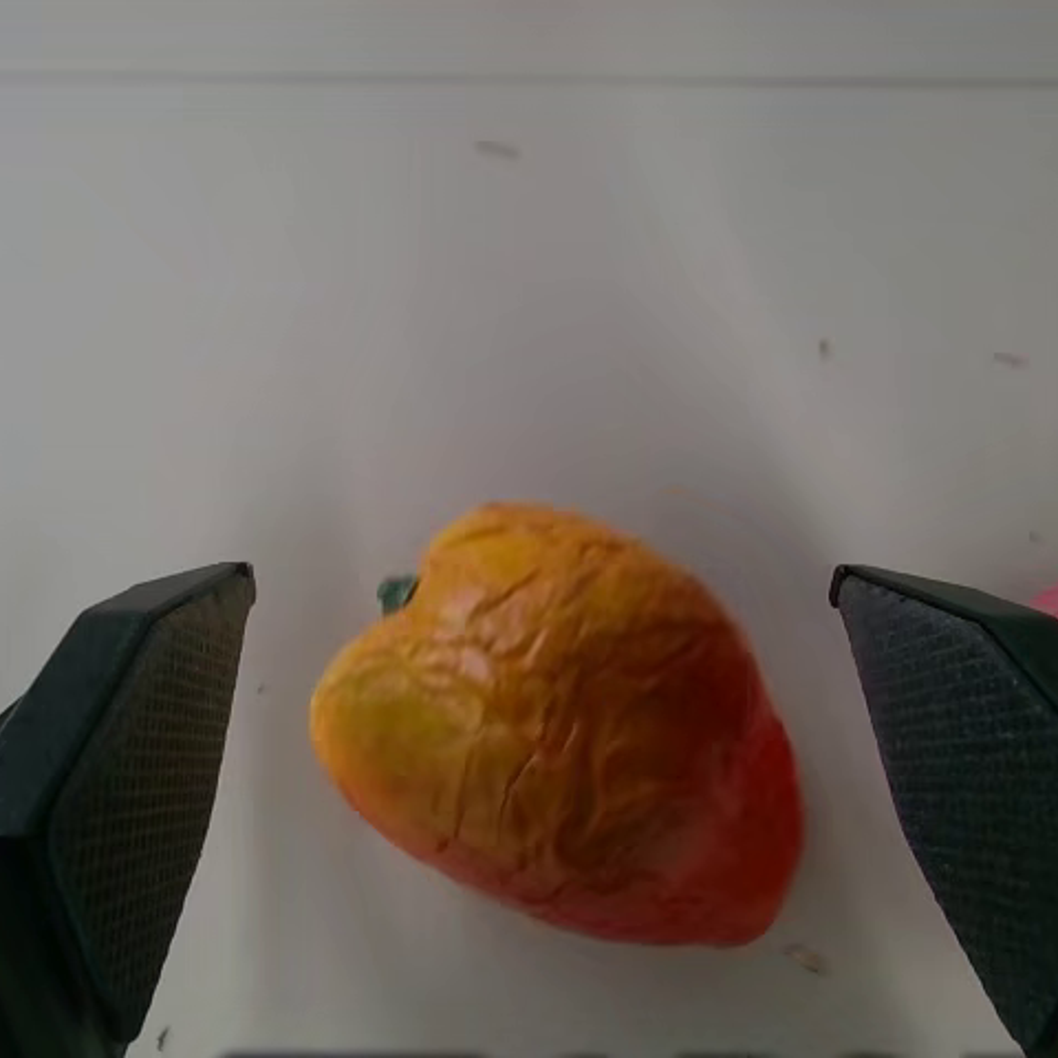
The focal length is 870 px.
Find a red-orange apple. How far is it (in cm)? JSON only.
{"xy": [563, 750], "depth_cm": 9.7}
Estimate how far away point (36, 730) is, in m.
0.06
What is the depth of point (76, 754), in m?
0.06
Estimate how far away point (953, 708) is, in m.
0.08
